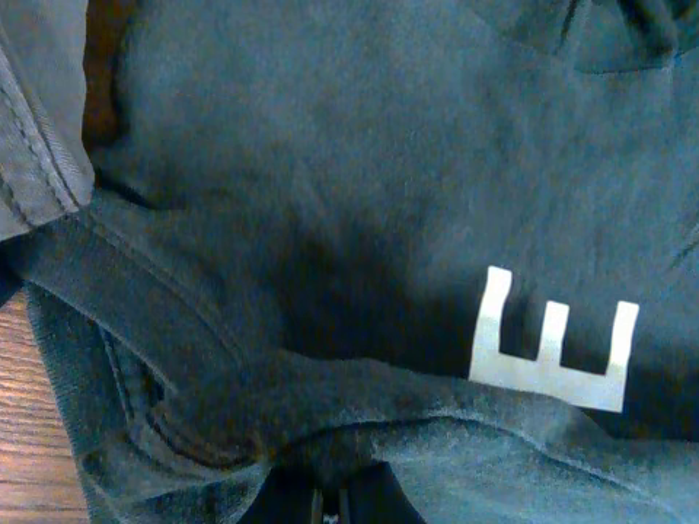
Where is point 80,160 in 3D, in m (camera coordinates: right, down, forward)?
(-0.051, -0.019, 0.088)

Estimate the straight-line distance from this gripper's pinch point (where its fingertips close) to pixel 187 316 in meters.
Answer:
0.06

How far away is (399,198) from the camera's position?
0.550 ft

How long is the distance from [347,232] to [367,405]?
0.07 metres

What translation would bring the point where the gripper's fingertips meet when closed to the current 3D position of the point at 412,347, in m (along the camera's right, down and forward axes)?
(0.026, -0.004, 0.073)

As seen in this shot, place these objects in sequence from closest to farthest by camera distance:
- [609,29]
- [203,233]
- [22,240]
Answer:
[22,240] → [203,233] → [609,29]

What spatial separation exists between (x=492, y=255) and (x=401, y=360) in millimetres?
53

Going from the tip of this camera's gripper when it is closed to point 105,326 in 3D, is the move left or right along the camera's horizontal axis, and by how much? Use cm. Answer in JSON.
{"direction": "left", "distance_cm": 6.2}

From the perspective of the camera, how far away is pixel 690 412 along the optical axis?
218mm

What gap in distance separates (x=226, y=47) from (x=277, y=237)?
0.06m

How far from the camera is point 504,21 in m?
0.18

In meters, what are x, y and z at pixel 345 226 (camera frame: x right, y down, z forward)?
(-0.001, -0.012, 0.161)

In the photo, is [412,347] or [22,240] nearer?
[22,240]

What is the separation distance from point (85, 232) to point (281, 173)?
61 mm

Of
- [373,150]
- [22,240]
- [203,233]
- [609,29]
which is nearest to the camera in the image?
[22,240]

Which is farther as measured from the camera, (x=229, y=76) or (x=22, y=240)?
(x=229, y=76)

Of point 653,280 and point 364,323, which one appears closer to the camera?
point 364,323

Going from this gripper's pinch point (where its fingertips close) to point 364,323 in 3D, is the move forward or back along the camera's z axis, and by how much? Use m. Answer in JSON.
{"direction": "forward", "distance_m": 0.067}

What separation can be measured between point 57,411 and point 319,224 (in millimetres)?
96

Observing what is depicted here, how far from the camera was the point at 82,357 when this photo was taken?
0.13 m

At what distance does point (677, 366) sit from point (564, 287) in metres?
0.08

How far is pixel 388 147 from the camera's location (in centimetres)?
16.7

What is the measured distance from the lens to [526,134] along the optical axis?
0.19 meters

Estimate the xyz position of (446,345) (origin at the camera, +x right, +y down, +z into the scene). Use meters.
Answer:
(0.035, 0.030, 0.173)

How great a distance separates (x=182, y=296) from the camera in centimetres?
13.5

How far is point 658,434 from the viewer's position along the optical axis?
0.21 metres

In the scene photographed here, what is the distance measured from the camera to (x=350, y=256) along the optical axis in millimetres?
161
